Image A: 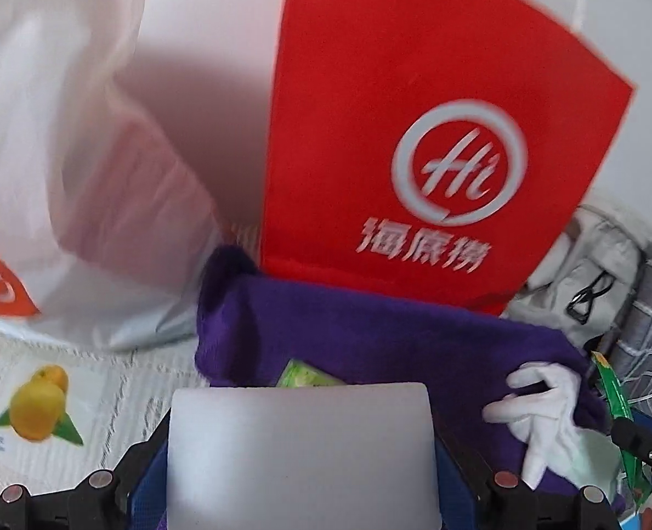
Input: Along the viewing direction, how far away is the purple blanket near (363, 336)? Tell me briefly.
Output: It's 25.9 centimetres away.
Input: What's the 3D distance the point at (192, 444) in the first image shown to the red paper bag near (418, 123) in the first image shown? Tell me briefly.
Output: It's about 18.0 centimetres.
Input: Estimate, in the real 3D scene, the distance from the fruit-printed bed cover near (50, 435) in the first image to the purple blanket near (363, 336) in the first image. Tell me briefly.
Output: approx 25.2 centimetres
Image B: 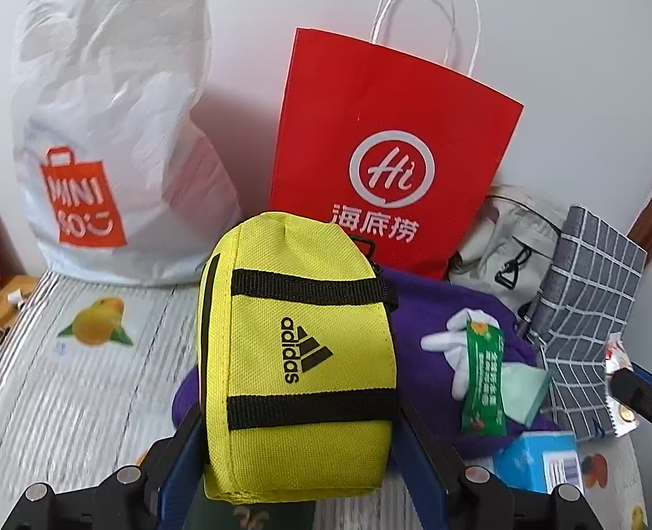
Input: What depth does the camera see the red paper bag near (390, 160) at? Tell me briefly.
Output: It's roughly 31.4 centimetres from the lens.
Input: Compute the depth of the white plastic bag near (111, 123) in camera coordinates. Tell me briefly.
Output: Roughly 19.2 centimetres from the viewpoint.
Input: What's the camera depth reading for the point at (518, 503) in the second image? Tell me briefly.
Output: I'd estimate 5.8 centimetres.
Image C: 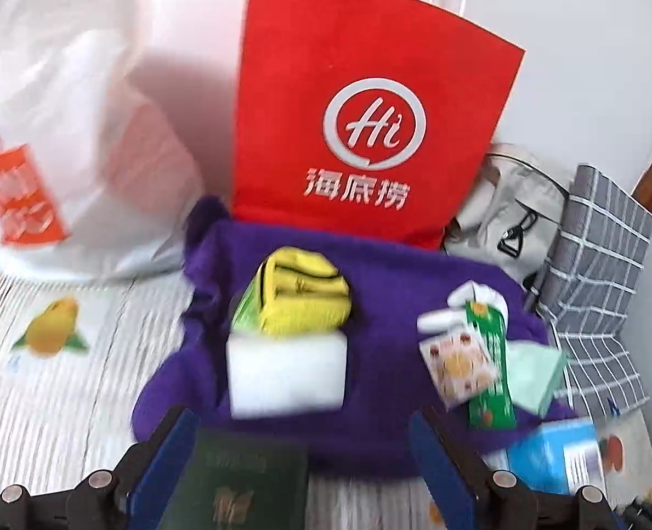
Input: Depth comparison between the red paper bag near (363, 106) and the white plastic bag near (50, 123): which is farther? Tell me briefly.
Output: I think the red paper bag.
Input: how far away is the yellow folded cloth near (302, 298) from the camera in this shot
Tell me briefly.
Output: About 22.9 centimetres.
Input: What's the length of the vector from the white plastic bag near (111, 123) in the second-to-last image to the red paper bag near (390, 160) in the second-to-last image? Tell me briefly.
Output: That's roughly 24.5 centimetres.
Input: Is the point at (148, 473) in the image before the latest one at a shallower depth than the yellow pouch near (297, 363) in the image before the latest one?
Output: yes
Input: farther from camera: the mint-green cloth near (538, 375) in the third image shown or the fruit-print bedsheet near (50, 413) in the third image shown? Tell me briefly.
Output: I think the mint-green cloth.
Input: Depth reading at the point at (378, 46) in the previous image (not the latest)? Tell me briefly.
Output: Approximately 24.5 centimetres.
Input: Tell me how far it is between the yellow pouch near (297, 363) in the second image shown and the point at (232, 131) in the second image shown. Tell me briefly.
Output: Roughly 37.5 centimetres.
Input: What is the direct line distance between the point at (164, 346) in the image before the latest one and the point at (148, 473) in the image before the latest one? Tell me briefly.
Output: Best guess: 24.9 centimetres.
